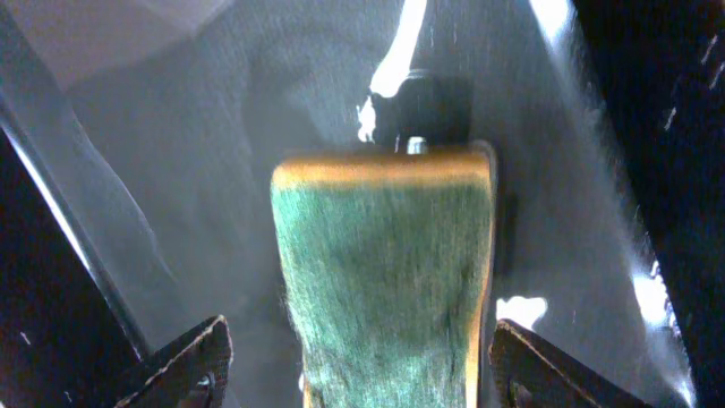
What is the distance between the camera and the surface at 416,91? Answer in cm. A rough figure will do. Answer: Somewhere near 11 centimeters.
camera to the sponge @ 385,261 distance pls
Answer in cm. A rough figure will do. Answer: About 9 centimeters from the camera.
Identify whichever of the surface at 254,262 and the surface at 569,387 lies farther from the camera. Answer: the surface at 254,262
The surface at 392,290 is how far from the camera? Answer in cm. A rough figure will do. Answer: It's 9 centimeters away.
need distance the surface at 254,262 to the sponge @ 385,261
Answer in cm. A rough figure will do. Answer: My estimate is 5 centimeters.
Distance of the surface at 296,108 relative to the surface at 416,91? Answer in cm. A rough figure will do. Answer: Close to 4 centimeters.
Find the real distance, not the image one, between the surface at 542,139 and the surface at 392,290. Answer in cm. A rough figure will do. Answer: Roughly 6 centimeters in a straight line.
i need the depth for the surface at 542,139
Answer in cm. A rough figure will do. Answer: Close to 11 centimeters.
